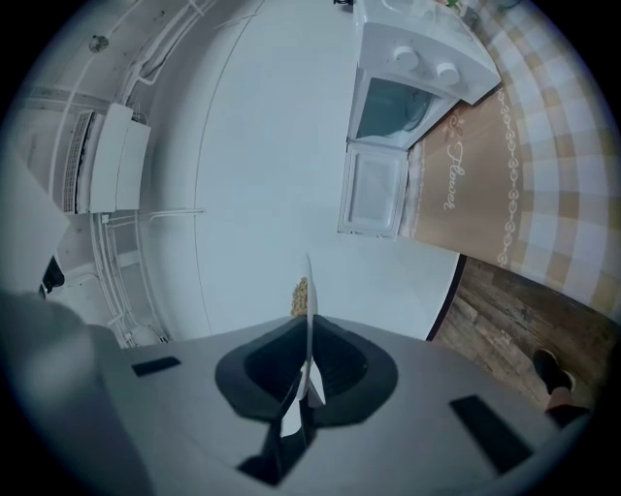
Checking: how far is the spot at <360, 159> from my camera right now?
0.477 metres or so.

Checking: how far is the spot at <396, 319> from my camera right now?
0.913 metres or so.

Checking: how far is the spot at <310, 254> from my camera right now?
0.919 metres or so.

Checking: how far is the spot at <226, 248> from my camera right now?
1.007 metres or so.

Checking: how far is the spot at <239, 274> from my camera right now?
1.029 metres or so.

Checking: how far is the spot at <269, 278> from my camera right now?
0.995 metres or so.

